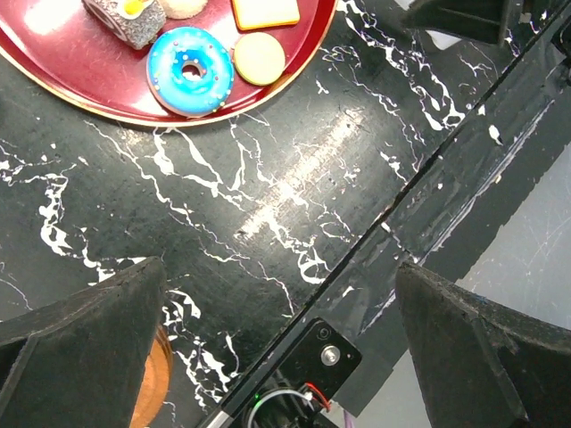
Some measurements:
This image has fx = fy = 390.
Query: In the camera image, which side of the blue donut is the hand on: right or left?
(A) left
(B) right
Result: B
Query: gripper right or left of the dark red tray at (45, 33)?
(A) right
(B) left
Result: A
Query: Is a 30 centimetres forward movement of the gripper going to overshoot the dark red tray at (45, 33) with the fingertips?
(A) Yes
(B) No
Result: A
